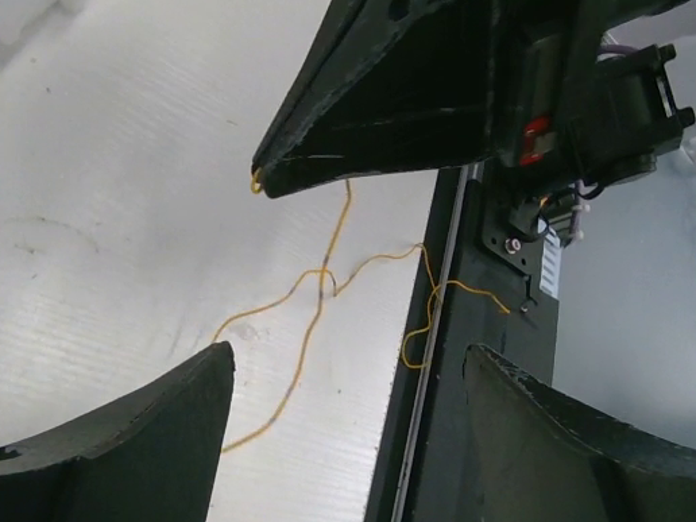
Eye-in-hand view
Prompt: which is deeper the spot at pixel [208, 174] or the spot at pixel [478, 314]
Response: The spot at pixel [478, 314].

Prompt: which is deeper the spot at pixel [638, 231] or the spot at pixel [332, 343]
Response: The spot at pixel [638, 231].

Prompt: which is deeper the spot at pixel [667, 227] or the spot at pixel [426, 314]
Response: The spot at pixel [667, 227].

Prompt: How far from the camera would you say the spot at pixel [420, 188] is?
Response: Approximately 425 mm.

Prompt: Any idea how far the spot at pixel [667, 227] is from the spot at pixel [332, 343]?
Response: Approximately 546 mm.

